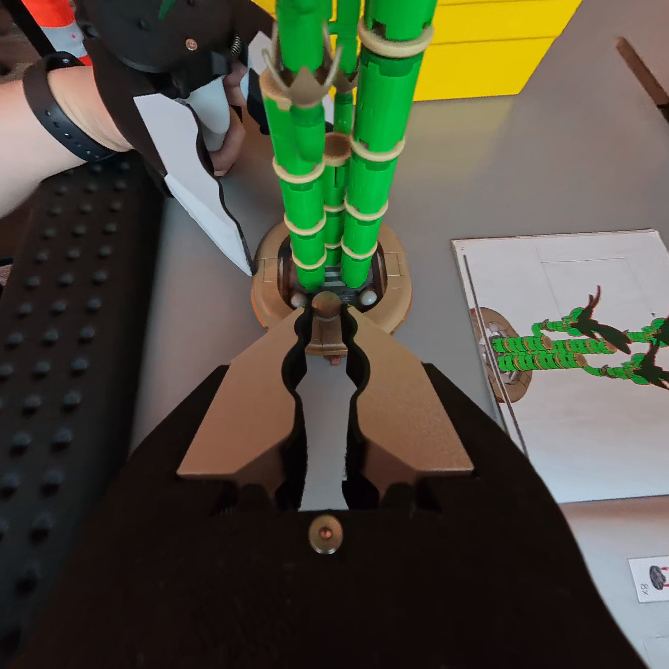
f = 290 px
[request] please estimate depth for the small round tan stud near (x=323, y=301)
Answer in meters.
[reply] 0.149 m, roughly.
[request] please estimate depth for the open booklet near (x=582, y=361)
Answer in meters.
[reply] 0.208 m, roughly.
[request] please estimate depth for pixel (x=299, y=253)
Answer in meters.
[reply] 0.135 m, roughly.
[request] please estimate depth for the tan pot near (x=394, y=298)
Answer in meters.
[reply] 0.167 m, roughly.
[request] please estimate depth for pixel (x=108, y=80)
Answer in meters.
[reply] 0.144 m, roughly.
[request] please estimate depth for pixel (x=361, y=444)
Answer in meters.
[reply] 0.071 m, roughly.
